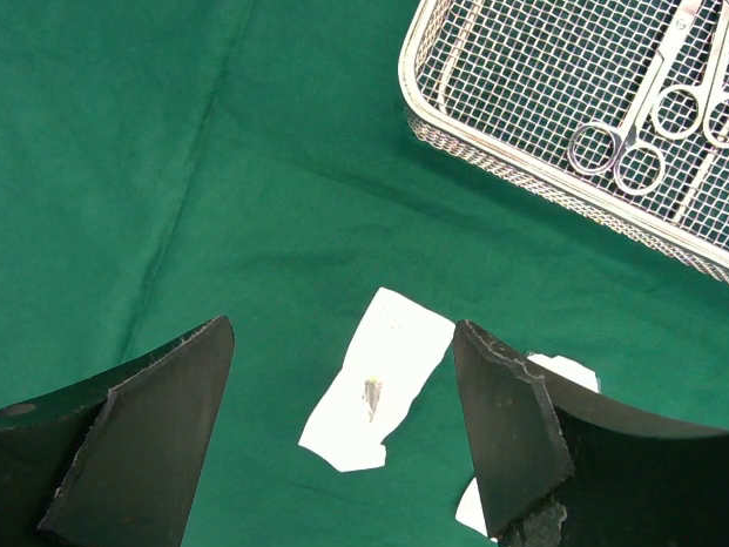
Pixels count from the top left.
Prompt: Can you tell how far pixel (397, 29) is from the camera?
Response: 25.8 centimeters

Prompt: Can you tell how far pixel (159, 174) is from the camera?
Response: 27.3 centimeters

Prompt: Can you tell how far pixel (21, 423) is from the camera?
Response: 6.2 centimeters

Prompt: Can you tell how far pixel (709, 206) is from the camera?
Response: 25.0 centimeters

